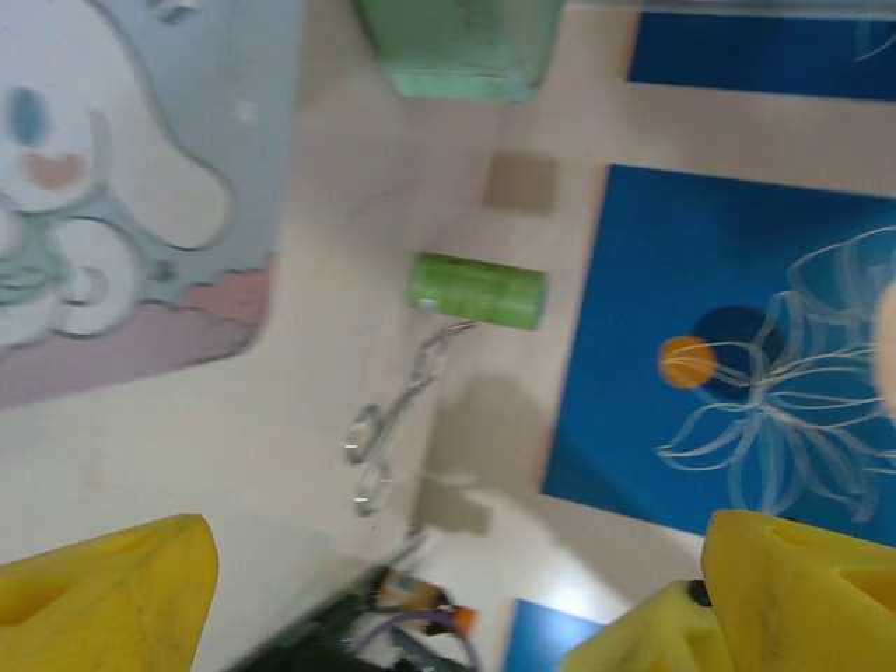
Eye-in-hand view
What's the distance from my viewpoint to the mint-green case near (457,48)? Seen from the camera, the mint-green case lies at a depth of 30.2 centimetres.
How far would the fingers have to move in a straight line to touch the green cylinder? The separation between the fingertips and the green cylinder measures 35.5 centimetres.
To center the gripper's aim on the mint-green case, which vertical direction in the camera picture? For pointing at the mint-green case, the required shift in the wrist image is up.
